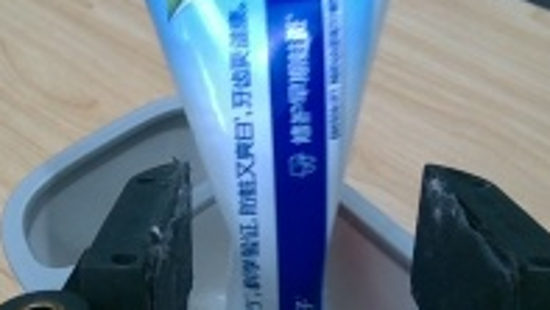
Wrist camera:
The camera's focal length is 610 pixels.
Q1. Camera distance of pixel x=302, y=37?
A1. 110mm

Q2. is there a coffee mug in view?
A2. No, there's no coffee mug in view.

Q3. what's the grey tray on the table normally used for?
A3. Holding small items

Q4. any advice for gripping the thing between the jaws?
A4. Close gently and evenly on its sides, since squeezing too hard could crush it or force out its contents.

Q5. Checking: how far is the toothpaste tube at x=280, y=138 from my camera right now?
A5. 114mm

